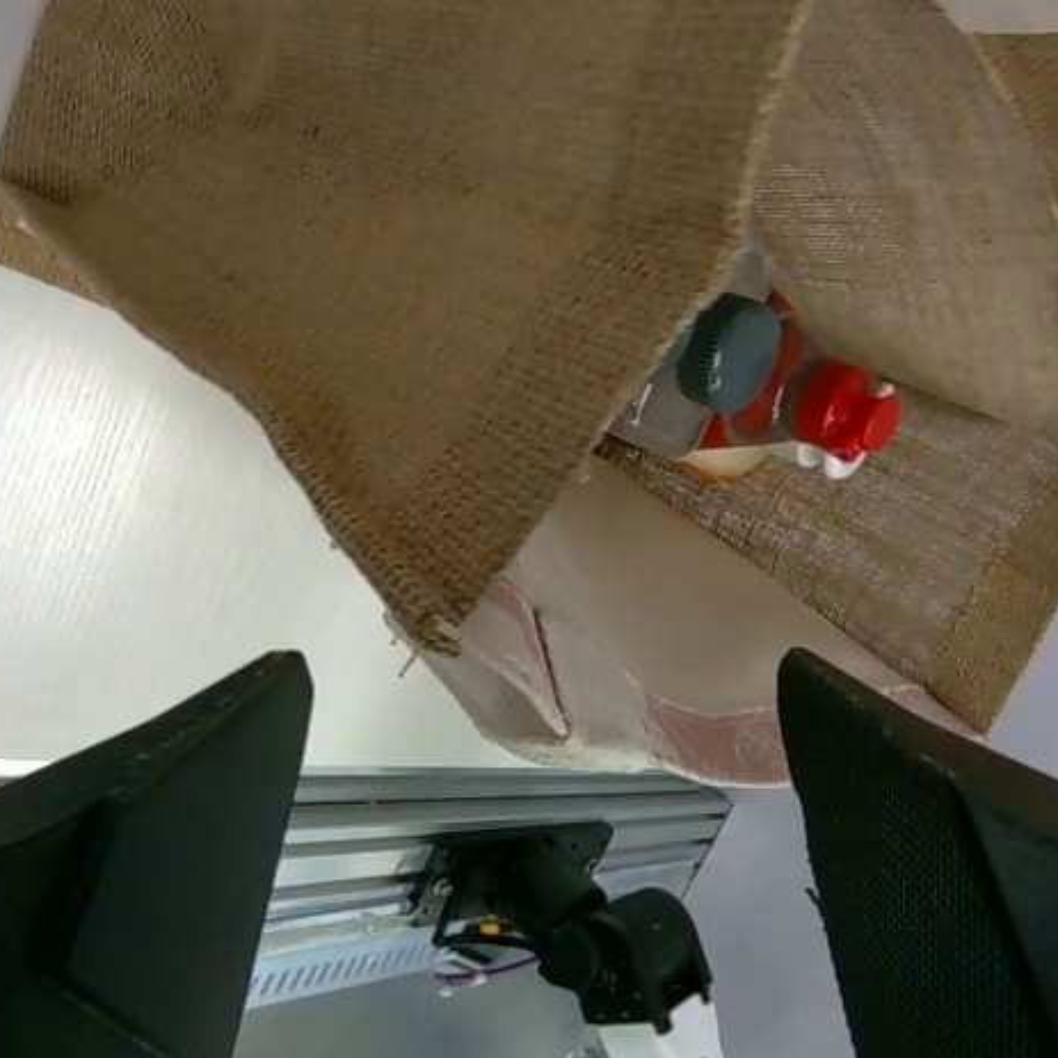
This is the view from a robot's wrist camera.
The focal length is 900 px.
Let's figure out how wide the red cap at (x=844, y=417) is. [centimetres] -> 3.5
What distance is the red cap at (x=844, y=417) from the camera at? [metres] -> 0.301
